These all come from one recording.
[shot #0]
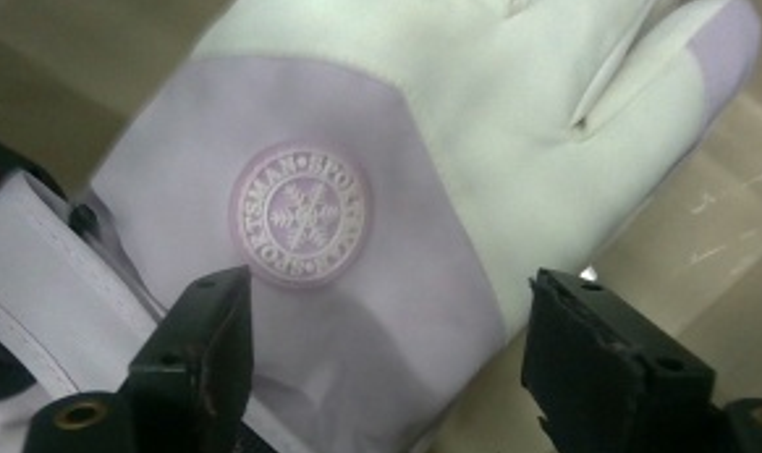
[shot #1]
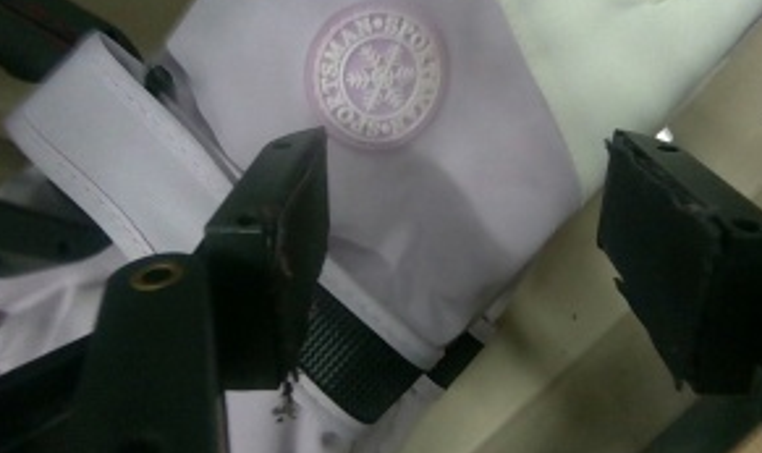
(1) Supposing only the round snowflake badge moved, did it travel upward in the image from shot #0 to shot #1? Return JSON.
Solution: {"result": "yes"}
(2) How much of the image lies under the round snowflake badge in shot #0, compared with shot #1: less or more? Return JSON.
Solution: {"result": "less"}
